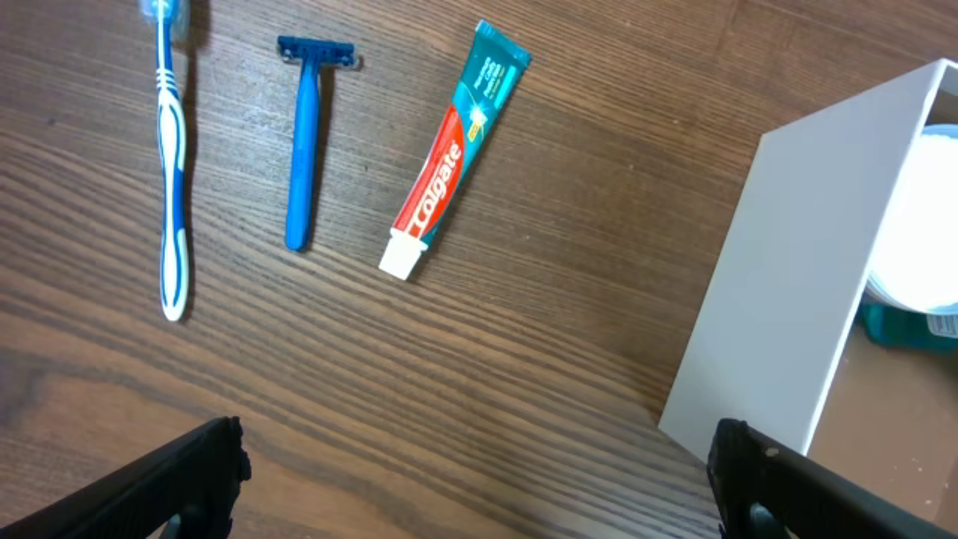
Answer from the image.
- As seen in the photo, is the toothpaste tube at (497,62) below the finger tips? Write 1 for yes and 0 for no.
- 0
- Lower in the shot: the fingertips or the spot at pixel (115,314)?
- the fingertips
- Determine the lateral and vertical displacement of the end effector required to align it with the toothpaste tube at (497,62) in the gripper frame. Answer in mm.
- 10 millimetres right, then 58 millimetres up
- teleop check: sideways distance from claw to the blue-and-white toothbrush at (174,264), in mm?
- 161 millimetres left
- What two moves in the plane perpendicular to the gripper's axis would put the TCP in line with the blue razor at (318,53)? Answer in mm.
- 85 millimetres left, then 63 millimetres up
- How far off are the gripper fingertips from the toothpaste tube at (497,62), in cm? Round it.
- ~22 centimetres
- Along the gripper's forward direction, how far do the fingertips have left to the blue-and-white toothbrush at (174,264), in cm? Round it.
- ~16 centimetres
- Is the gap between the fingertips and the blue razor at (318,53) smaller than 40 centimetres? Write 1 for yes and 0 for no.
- 1
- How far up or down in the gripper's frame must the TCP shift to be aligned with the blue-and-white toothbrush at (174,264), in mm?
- 37 millimetres down
